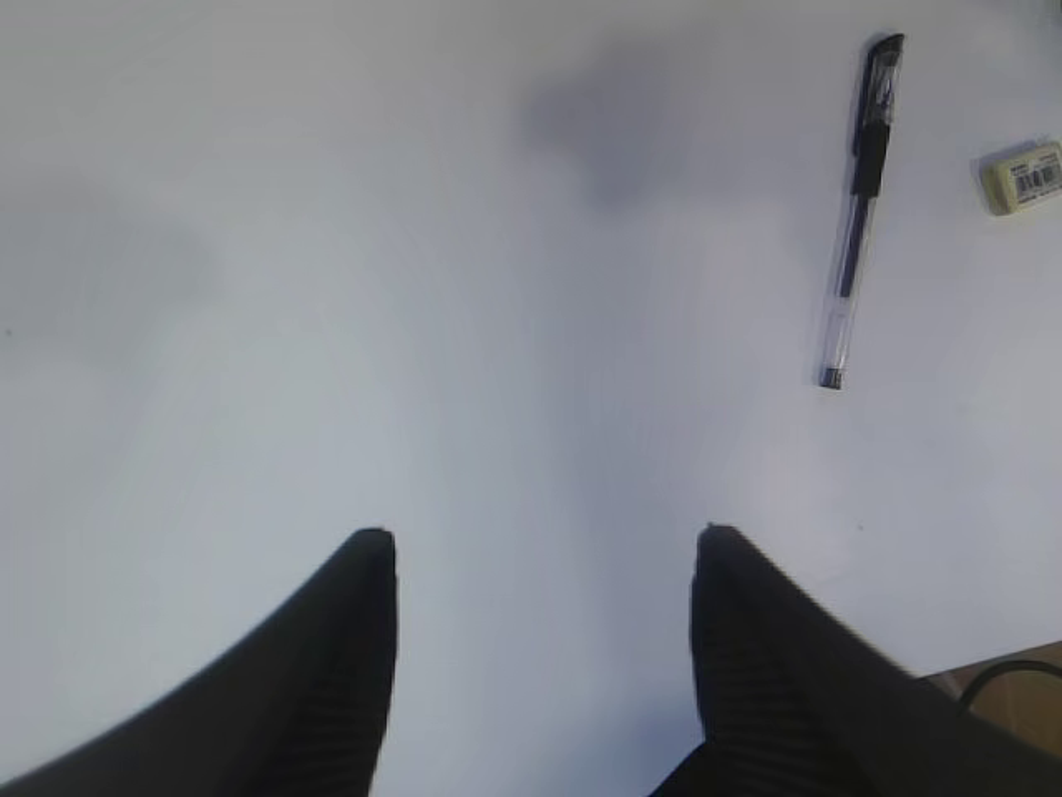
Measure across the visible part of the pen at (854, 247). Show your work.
Physical size ≈ 14.8 cm
Edge pixels: (834, 389), (886, 39)
Size in the image = √((886 - 834)² + (389 - 39)²) = 354 px
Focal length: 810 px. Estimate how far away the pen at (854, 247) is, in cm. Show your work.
Distance = focal length · physical size / size in the image = 810 · 14.8 / 354 = 33.9 cm
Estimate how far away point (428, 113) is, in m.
0.332
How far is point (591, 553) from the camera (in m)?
0.348
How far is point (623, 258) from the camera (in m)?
0.344
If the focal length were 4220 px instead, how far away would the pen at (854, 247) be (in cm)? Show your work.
Distance = focal length · physical size / size in the image = 4220 · 14.8 / 354 = 176.4 cm
